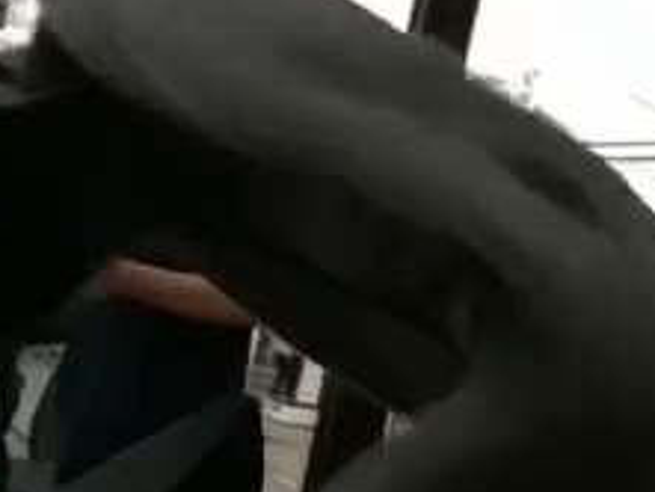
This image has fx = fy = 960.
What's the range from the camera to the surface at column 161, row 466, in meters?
0.088 meters.
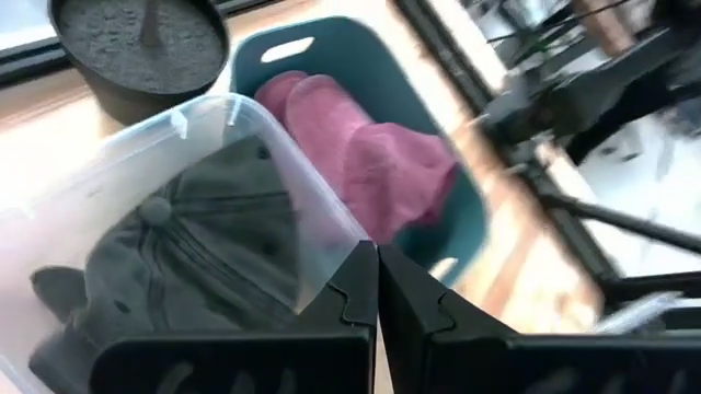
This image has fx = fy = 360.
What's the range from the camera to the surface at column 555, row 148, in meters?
0.736 meters.
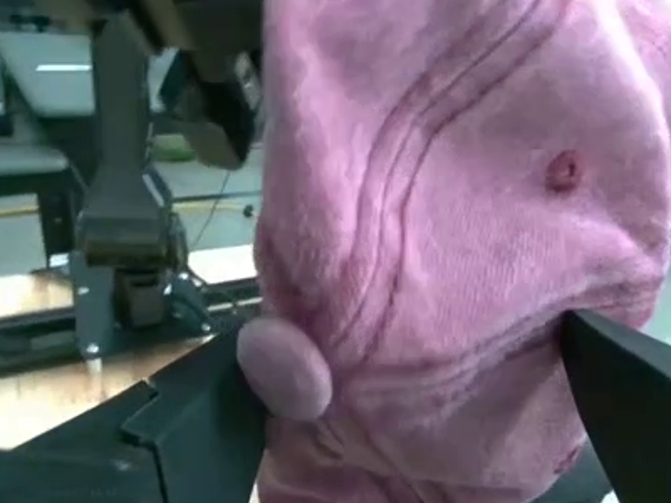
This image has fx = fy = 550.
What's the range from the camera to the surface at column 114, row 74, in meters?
0.454 meters.
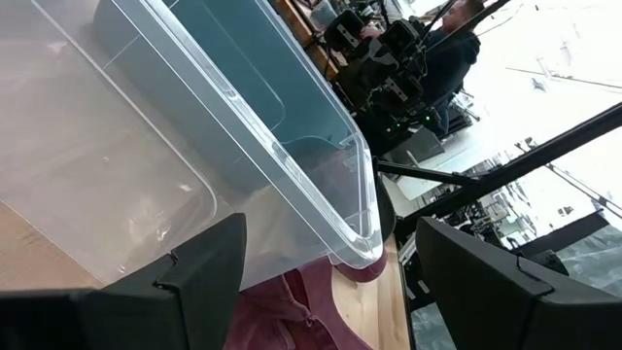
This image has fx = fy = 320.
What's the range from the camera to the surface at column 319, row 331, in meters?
0.302 meters.
